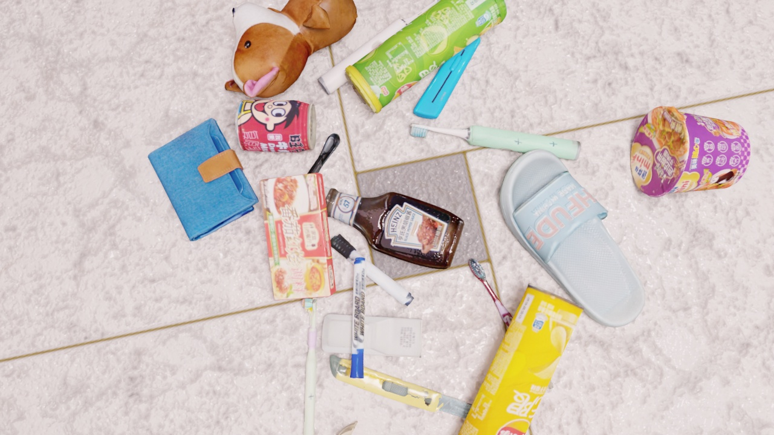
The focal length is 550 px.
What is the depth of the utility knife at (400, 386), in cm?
69.0
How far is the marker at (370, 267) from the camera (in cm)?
70.9
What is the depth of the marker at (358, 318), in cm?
67.7
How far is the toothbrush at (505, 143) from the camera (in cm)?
73.0
